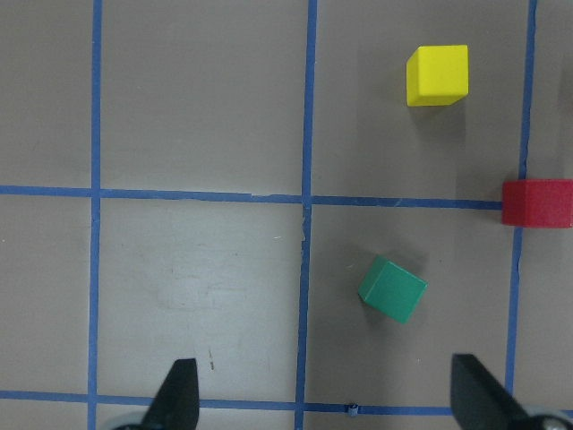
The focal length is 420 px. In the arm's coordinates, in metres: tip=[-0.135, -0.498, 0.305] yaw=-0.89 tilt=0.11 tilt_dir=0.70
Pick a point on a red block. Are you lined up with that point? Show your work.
Red block: at (534, 202)
Where the gripper would land: (303, 267)
Offset right in the image ≈ 0.232 m
Offset up in the image ≈ 0.068 m
Image right, in the arm's axes = (cos(yaw), sin(yaw)) = (cos(-0.89), sin(-0.89)) = (0.629, -0.777)
Image up, in the arm's axes = (-sin(yaw), cos(yaw)) = (0.777, 0.629)
Move = offset right · image right + offset up · image up = 0.232 · (0.629, -0.777) + 0.068 · (0.777, 0.629) = (0.199, -0.137) m
New position = tip + move = (-0.135, -0.498) + (0.199, -0.137) = (0.064, -0.635) m
Length of the move = √(0.199² + (-0.137)²) = 0.242 m
Lined up (within 0.02 m)? 0.242 ≥ 0.02, so no
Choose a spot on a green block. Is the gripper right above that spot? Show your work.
Green block: at (390, 288)
Where the gripper would land: (303, 267)
Offset right in the image ≈ 0.086 m
Offset up in the image ≈ -0.017 m
Image right, in the arm's axes = (cos(yaw), sin(yaw)) = (cos(-0.89), sin(-0.89)) = (0.629, -0.777)
Image up, in the arm's axes = (-sin(yaw), cos(yaw)) = (0.777, 0.629)
Move = offset right · image right + offset up · image up = 0.086 · (0.629, -0.777) + (-0.017) · (0.777, 0.629) = (0.041, -0.078) m
New position = tip + move = (-0.135, -0.498) + (0.041, -0.078) = (-0.094, -0.576) m
Length of the move = √(0.041² + (-0.078)²) = 0.088 m
Lined up (within 0.02 m)? 0.088 ≥ 0.02, so no
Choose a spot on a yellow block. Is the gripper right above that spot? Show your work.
Yellow block: at (436, 69)
Where the gripper would land: (303, 267)
Offset right in the image ≈ 0.135 m
Offset up in the image ≈ 0.202 m
Image right, in the arm's axes = (cos(yaw), sin(yaw)) = (cos(-0.89), sin(-0.89)) = (0.629, -0.777)
Image up, in the arm's axes = (-sin(yaw), cos(yaw)) = (0.777, 0.629)
Move = offset right · image right + offset up · image up = 0.135 · (0.629, -0.777) + 0.202 · (0.777, 0.629) = (0.242, 0.022) m
New position = tip + move = (-0.135, -0.498) + (0.242, 0.022) = (0.107, -0.476) m
Length of the move = √(0.242² + 0.022²) = 0.243 m
Lined up (within 0.02 m)? 0.243 ≥ 0.02, so no
